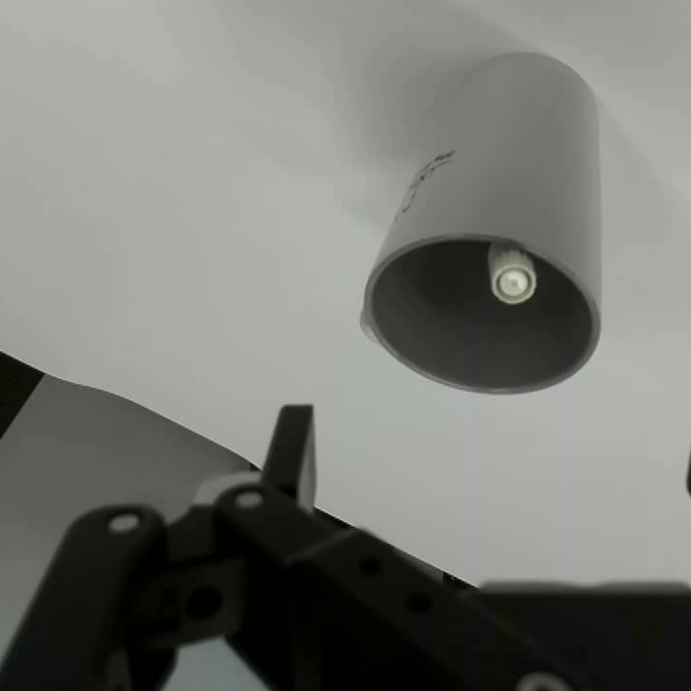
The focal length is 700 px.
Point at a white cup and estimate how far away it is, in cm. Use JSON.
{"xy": [525, 172], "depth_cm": 24.2}
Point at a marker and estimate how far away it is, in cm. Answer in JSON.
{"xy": [512, 279], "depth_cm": 21.4}
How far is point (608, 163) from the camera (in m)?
0.335
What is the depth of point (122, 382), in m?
0.621
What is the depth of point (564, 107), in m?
0.281
